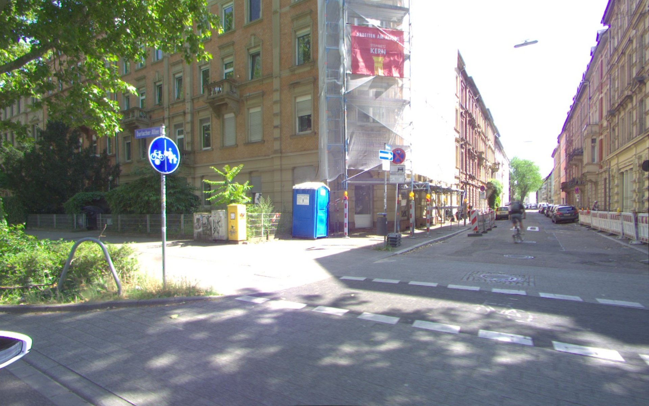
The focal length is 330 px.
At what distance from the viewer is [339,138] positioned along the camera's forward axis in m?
17.0

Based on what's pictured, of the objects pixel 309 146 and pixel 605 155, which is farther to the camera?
pixel 605 155

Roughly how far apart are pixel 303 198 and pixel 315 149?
463 cm

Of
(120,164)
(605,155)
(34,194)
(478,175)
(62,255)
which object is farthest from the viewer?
(478,175)

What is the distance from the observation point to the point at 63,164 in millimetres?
21527

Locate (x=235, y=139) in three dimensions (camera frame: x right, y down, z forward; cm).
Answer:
(-562, -418, 2089)

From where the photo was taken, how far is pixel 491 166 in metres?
59.1

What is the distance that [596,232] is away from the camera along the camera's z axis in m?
18.5

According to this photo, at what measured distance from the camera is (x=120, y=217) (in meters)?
16.6

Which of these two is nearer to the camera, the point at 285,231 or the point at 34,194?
the point at 285,231

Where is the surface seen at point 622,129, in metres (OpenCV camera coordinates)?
(21.89, -5.66, 24.38)

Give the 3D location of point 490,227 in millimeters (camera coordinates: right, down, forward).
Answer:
(10240, 1100, 20496)

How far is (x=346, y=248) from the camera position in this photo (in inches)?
438

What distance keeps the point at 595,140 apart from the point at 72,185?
45.0 metres

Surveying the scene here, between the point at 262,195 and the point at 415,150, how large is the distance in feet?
29.5

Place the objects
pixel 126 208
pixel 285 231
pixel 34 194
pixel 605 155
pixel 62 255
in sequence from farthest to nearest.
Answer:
pixel 605 155, pixel 34 194, pixel 126 208, pixel 285 231, pixel 62 255

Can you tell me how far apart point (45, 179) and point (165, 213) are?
10753mm

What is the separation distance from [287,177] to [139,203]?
739cm

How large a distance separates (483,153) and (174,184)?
43082 millimetres

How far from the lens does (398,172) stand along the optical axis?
1224 centimetres

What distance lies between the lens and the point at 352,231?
16.9 meters

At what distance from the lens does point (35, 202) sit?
22.2m

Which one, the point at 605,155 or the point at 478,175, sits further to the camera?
the point at 478,175
